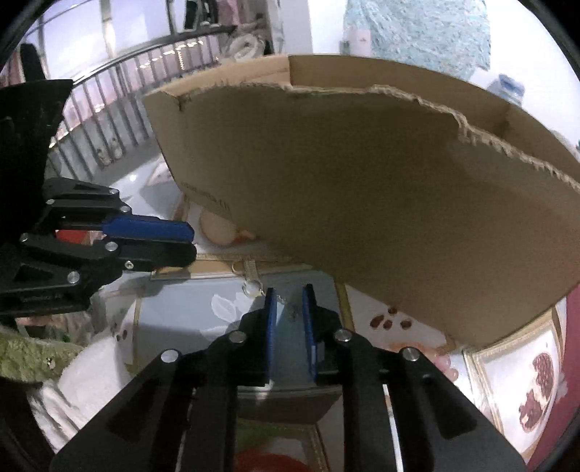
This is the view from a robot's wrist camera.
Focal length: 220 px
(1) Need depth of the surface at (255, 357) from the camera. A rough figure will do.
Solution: 0.07 m
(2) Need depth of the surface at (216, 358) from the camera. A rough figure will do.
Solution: 0.07 m
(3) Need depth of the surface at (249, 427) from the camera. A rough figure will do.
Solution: 0.08 m
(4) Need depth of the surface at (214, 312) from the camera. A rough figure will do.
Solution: 0.13 m
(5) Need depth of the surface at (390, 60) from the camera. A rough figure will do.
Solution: 0.17 m
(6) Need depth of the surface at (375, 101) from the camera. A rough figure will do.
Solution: 0.05 m
